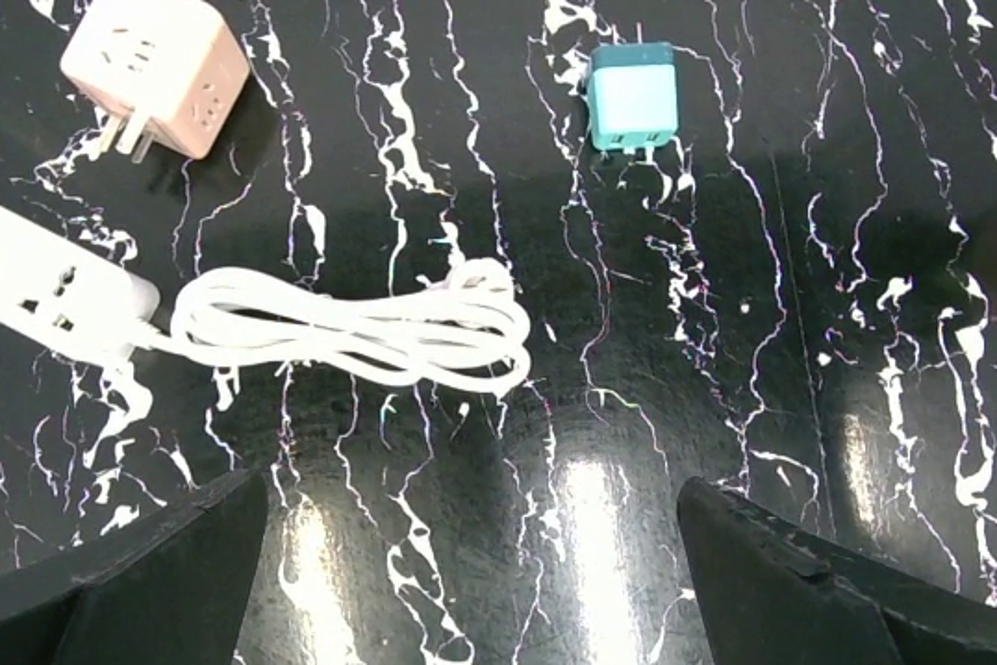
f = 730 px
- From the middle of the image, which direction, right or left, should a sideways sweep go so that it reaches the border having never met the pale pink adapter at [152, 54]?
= right
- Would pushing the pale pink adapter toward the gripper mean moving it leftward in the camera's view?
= no
